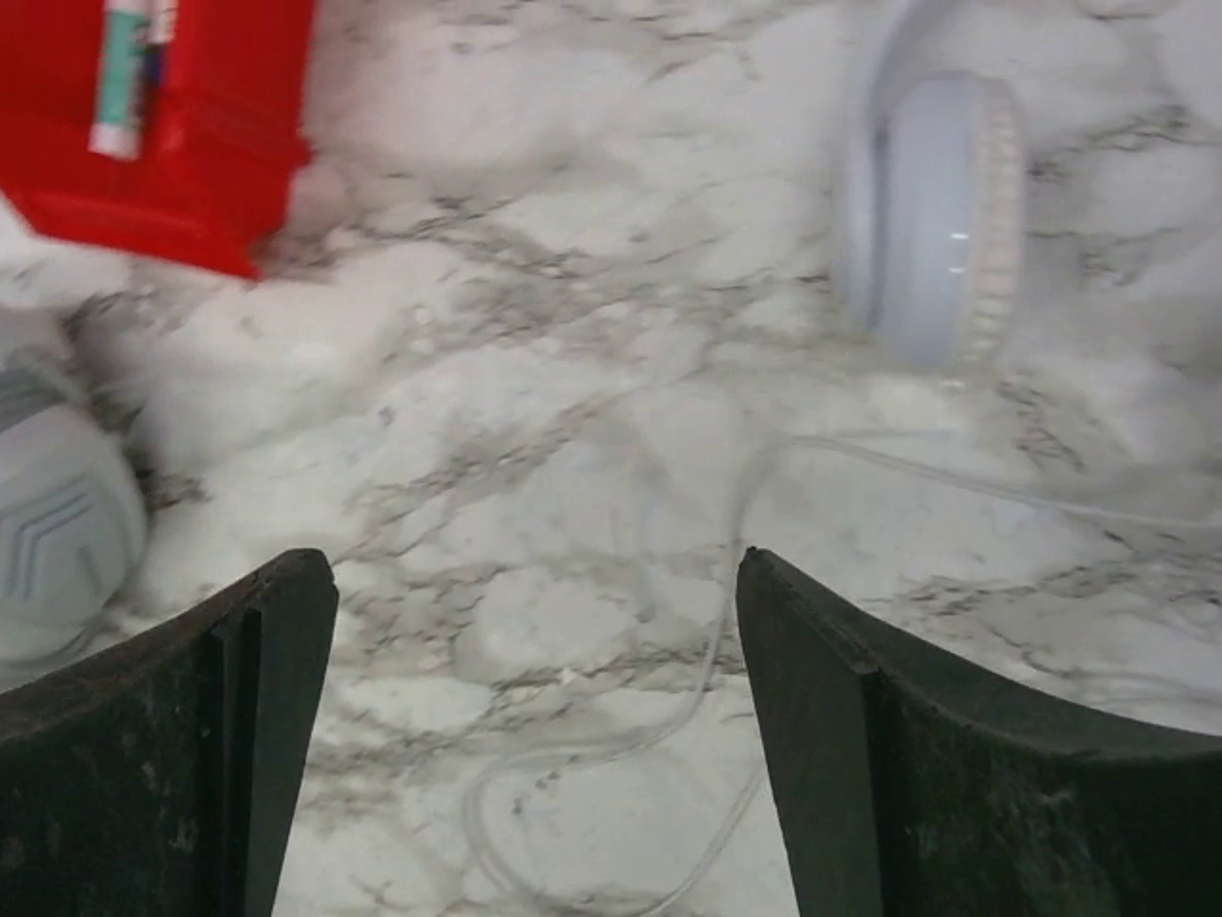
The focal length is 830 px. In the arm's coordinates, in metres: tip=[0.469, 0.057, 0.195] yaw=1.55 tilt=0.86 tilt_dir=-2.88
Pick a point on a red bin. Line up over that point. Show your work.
Red bin: at (6, 81)
Going straight down, the gripper lands at: (693, 486)
Offset right in the picture ≈ -0.268 m
Offset up in the picture ≈ 0.165 m
Picture right, in the arm's axes = (cos(yaw), sin(yaw)) = (cos(1.55), sin(1.55)) = (0.021, 1.000)
Picture up, in the arm's axes = (-sin(yaw), cos(yaw)) = (-1.000, 0.021)
Move = offset right × picture right + offset up × picture up = -0.268 × (0.021, 1.000) + 0.165 × (-1.000, 0.021) = (-0.171, -0.265) m
New position = tip + move = (0.469, 0.057) + (-0.171, -0.265) = (0.298, -0.208) m
Length of the move = √((-0.171)² + (-0.265)²) = 0.315 m
Lined up before moving (within 0.02 m)? 0.315 ≥ 0.02, so no
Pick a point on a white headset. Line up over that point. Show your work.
White headset: at (934, 163)
Going straight down, the gripper lands at: (693, 486)
Offset right in the picture ≈ 0.076 m
Offset up in the picture ≈ 0.092 m
Picture right, in the arm's axes = (cos(yaw), sin(yaw)) = (cos(1.55), sin(1.55)) = (0.021, 1.000)
Picture up, in the arm's axes = (-sin(yaw), cos(yaw)) = (-1.000, 0.021)
Move = offset right × picture right + offset up × picture up = 0.076 × (0.021, 1.000) + 0.092 × (-1.000, 0.021) = (-0.090, 0.078) m
New position = tip + move = (0.469, 0.057) + (-0.090, 0.078) = (0.379, 0.135) m
Length of the move = √((-0.090)² + 0.078²) = 0.119 m
Lined up before moving (within 0.02 m)? 0.119 ≥ 0.02, so no
